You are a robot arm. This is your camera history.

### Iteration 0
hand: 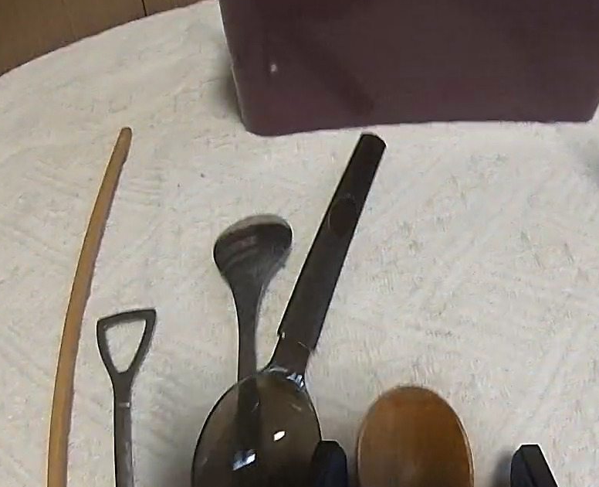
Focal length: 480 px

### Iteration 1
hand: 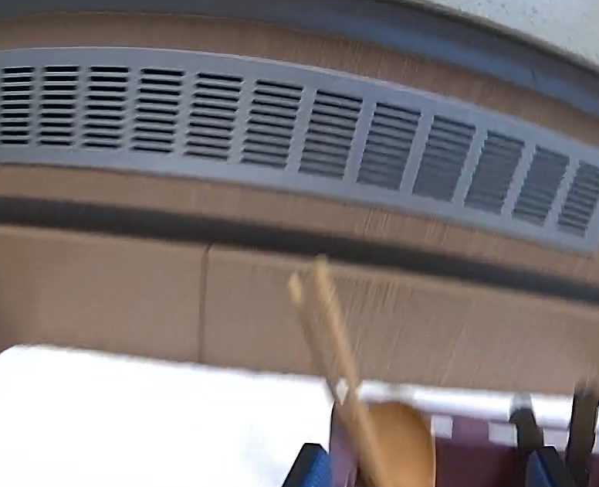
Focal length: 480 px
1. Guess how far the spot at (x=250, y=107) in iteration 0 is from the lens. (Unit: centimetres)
Looks like 20.7 centimeters.
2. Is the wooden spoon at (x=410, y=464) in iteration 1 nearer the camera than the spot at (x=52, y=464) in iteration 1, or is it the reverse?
Should be the wooden spoon at (x=410, y=464) in iteration 1.
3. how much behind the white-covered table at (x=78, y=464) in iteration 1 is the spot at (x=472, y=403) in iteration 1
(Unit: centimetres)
by 11.1 centimeters
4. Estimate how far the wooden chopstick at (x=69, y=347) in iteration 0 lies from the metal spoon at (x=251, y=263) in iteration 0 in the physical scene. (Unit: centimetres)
I'd say 7.4 centimeters.
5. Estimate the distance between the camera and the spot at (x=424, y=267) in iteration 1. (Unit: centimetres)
That's 34.1 centimeters.
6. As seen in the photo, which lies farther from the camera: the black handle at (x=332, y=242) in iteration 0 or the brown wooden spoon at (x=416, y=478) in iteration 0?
the black handle
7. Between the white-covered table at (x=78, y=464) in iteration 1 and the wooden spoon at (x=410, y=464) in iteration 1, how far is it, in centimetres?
Roughly 21.2 centimeters in a straight line.
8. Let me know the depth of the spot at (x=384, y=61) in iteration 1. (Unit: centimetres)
Looks like 27.5 centimeters.
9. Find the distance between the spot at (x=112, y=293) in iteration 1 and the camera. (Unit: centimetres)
I'd estimate 34.5 centimeters.
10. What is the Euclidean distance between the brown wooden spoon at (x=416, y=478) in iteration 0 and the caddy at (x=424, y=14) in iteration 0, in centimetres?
Around 16.4 centimeters, point to point.
